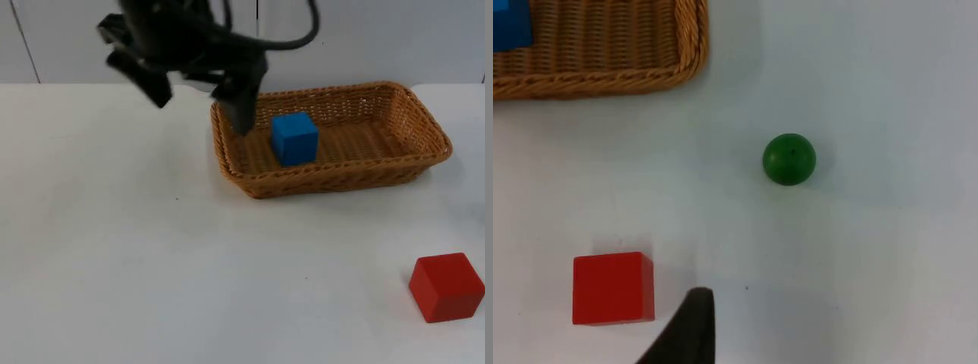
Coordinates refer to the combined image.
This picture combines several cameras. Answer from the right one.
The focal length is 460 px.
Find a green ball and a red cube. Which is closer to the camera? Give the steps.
Green ball: at (788, 159), depth ≈ 37.4 cm
Red cube: at (613, 288), depth ≈ 32.8 cm
Compare the depths: 32.8 < 37.4
Answer: red cube
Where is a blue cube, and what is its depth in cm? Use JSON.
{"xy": [509, 23], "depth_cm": 39.4}
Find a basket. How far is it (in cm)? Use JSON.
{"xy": [607, 79], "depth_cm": 37.0}
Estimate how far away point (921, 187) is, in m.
0.401
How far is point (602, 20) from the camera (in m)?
0.442
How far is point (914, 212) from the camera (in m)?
0.395
